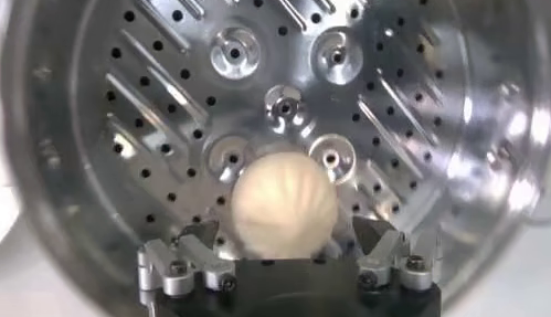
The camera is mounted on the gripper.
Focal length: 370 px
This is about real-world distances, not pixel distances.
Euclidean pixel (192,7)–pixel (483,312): 53.9 cm.
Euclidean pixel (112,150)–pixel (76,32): 7.8 cm.
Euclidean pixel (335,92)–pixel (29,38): 18.4 cm.
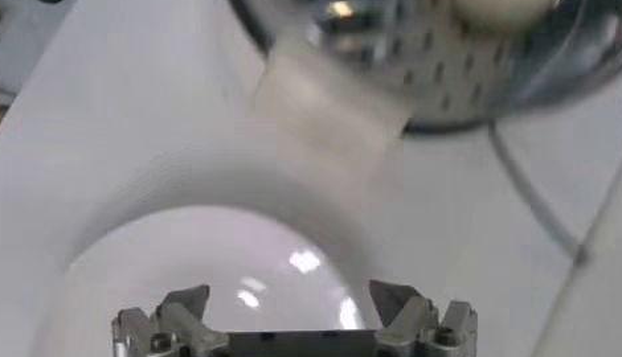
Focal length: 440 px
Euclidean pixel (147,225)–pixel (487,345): 38.4 cm.
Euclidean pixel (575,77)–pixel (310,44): 16.7 cm.
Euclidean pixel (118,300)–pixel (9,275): 10.0 cm.
